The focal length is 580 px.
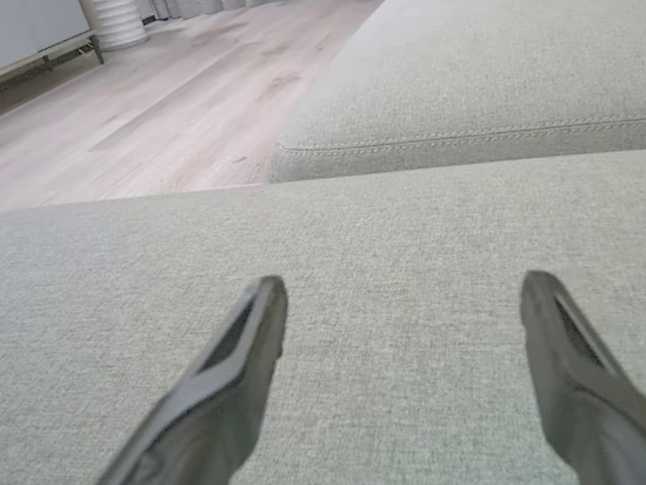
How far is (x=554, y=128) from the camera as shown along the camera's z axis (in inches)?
18.29

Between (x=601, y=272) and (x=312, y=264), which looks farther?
(x=312, y=264)

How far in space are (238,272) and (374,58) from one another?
445 mm

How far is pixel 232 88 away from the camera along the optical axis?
206.7 cm

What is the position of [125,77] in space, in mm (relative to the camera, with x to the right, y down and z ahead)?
(-844, -714, 2623)

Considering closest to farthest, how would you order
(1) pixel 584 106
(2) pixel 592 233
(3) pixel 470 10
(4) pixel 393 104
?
1. (2) pixel 592 233
2. (1) pixel 584 106
3. (4) pixel 393 104
4. (3) pixel 470 10

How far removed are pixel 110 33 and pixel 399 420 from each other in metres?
3.381

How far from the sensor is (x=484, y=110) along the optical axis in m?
0.497

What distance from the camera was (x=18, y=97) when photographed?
2715 mm

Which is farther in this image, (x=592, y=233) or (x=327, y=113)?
(x=327, y=113)

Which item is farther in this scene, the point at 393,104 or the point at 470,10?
the point at 470,10

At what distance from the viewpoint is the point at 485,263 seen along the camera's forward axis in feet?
0.775

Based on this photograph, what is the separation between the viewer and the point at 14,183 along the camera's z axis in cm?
171.5

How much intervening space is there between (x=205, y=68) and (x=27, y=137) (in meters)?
0.720

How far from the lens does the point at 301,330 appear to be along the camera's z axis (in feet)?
0.739

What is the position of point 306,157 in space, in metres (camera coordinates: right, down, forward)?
(-0.014, -0.079, 0.544)

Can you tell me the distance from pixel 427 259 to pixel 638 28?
0.445 meters

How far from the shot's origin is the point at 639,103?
1.468 ft

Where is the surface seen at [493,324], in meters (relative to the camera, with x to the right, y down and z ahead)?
(0.061, 0.029, 0.202)

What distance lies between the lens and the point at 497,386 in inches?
7.01

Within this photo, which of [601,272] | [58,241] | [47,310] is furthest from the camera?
[58,241]

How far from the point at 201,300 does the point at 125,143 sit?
1667 mm

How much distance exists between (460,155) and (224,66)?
209.2 centimetres
